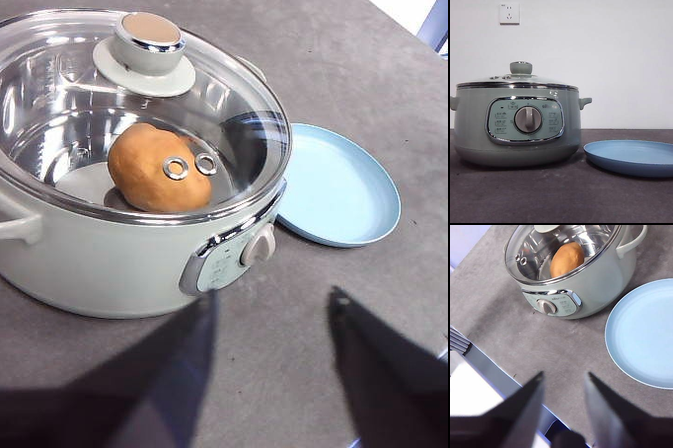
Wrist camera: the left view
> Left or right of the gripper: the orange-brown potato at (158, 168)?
Left
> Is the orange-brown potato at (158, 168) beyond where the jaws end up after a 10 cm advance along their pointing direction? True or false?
True
